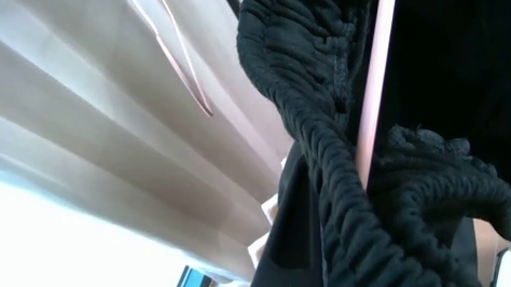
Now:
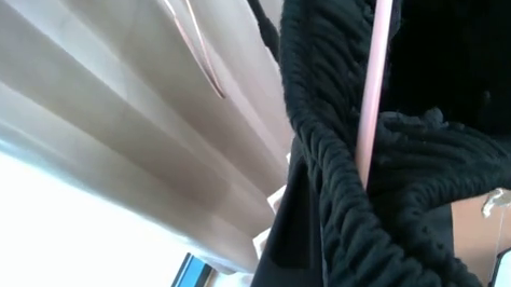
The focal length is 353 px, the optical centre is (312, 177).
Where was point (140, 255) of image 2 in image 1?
[138, 271]
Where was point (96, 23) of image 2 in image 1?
[80, 43]
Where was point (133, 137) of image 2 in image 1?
[123, 156]
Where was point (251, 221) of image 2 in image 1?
[247, 231]
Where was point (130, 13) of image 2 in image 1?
[115, 31]
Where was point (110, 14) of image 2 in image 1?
[94, 33]
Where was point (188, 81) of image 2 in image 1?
[177, 95]
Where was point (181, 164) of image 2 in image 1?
[175, 179]
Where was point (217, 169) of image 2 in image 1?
[211, 182]
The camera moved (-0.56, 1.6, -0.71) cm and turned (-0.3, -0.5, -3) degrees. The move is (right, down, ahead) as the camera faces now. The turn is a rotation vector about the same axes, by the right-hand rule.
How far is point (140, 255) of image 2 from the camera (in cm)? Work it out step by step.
In image 1: (138, 271)
Lens distortion: small
Without the rotation = (138, 271) rotated by (0.3, 0.5, 3) degrees = (137, 260)
Shift in y = 260 - 255 = 5 px, too small to triangulate
Depth ≈ 119.2 cm
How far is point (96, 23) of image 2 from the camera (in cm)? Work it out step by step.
In image 1: (80, 43)
Lens distortion: small
Without the rotation = (80, 43) rotated by (0.3, 0.5, 3) degrees = (91, 30)
Shift in y = 30 - 23 = 7 px, too small to triangulate
Depth ≈ 67.2 cm
